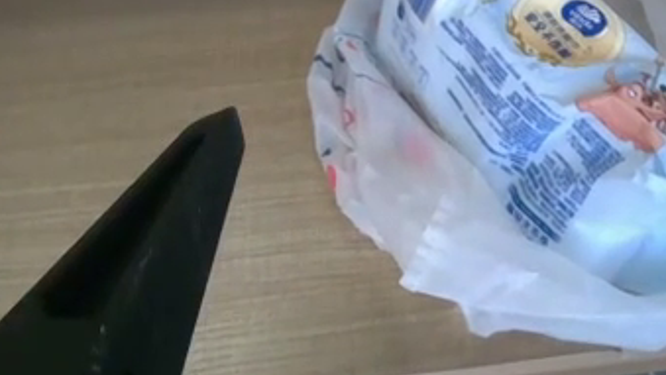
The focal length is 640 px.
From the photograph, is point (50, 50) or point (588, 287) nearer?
point (588, 287)

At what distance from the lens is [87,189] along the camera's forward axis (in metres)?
0.39

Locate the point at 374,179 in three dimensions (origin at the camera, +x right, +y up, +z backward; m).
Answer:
(0.023, 0.003, -0.322)

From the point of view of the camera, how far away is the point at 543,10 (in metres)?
0.29

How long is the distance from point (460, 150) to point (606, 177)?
0.08 meters

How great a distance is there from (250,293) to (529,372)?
0.15m

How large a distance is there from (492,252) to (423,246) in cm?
3.0

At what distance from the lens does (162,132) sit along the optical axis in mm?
402

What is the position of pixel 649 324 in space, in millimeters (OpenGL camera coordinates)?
(138, -61, -264)

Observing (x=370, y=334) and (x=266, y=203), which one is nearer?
(x=370, y=334)

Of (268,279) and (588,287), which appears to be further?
(268,279)

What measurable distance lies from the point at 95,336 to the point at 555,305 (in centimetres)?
22.6

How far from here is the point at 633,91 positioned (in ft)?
0.84

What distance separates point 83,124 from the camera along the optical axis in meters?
0.41

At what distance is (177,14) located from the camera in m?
0.45

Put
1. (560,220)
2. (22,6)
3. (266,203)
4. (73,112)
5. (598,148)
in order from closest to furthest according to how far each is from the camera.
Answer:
(598,148)
(560,220)
(266,203)
(73,112)
(22,6)

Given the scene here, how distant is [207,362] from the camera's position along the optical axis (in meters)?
0.33

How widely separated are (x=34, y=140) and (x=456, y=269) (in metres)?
0.27

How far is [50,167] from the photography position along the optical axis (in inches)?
15.71

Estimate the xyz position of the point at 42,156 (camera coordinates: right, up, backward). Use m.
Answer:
(-0.166, 0.019, -0.404)

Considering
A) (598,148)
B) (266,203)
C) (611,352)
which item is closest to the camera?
(598,148)

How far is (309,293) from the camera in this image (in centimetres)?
34.4

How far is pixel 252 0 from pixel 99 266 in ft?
1.25
